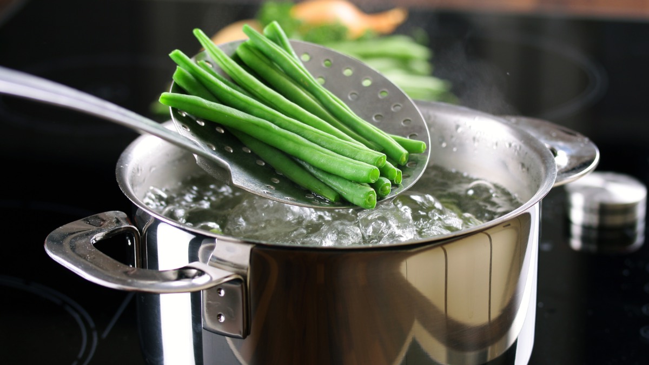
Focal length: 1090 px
spatial distance the perforated spoon head located at (344, 87) to the bunch of green beans located at (290, 117): 0.06 m
width (the green bean located at (275, 137)): 0.01 m
the green bean located at (275, 137) vs the pot body located at (357, 301) (larger): the pot body
the perforated spoon head located at (344, 87)_width: 0.11 m
farthest of the pot body located at (357, 301) and the perforated spoon head located at (344, 87): the perforated spoon head
